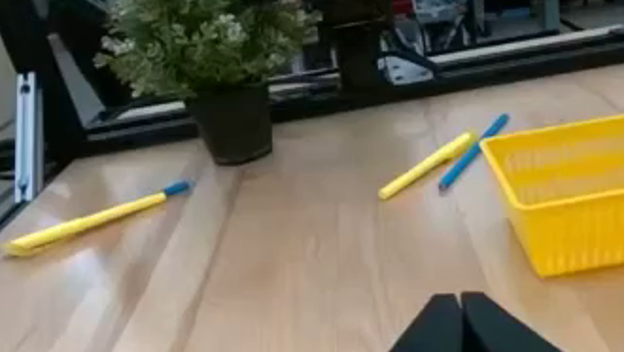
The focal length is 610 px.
<question>Which is closer: the surface at (82, 203), the surface at (329, 76)?</question>
<answer>the surface at (82, 203)</answer>
<question>In terms of distance to the camera, which is greater: the surface at (602, 169) or the surface at (235, 171)?</question>
<answer>the surface at (235, 171)</answer>
<question>Estimate depth: the surface at (473, 123). Answer in inches. Spell it out.</question>
<answer>twenty-four inches</answer>
<question>i need the depth for the surface at (549, 142)
Answer in inches. Spell it out.</question>
<answer>sixteen inches</answer>
<question>Camera distance of the surface at (513, 218)? Answer in inches. Spell it out.</question>
<answer>fourteen inches</answer>
<question>Distance, the surface at (513, 218) to the surface at (473, 123)? Answer in inches. Spell it out.</question>
<answer>ten inches</answer>
